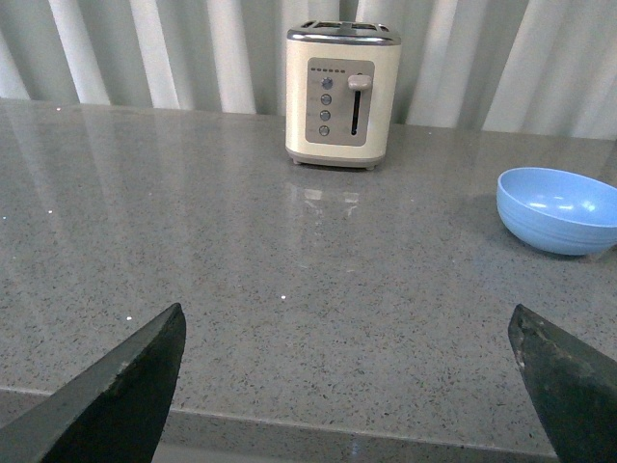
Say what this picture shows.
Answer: It shows a speckled gray counter holding a cream toaster and a light blue bowl, with dark gripper fingers at the lower corners.
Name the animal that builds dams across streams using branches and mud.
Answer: Beavers build dams across streams using branches and mud.
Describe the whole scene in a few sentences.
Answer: A cream toaster with a metallic control panel stands near the back of a speckled gray countertop, in front of a pale curtain. A light blue bowl sits on the right side of the counter. Two dark gripper fingers reach in from the lower corners.
Give me the range from the camera to the blue bowl at <559, 208>. (in cm) Just the number.
Answer: 45.1
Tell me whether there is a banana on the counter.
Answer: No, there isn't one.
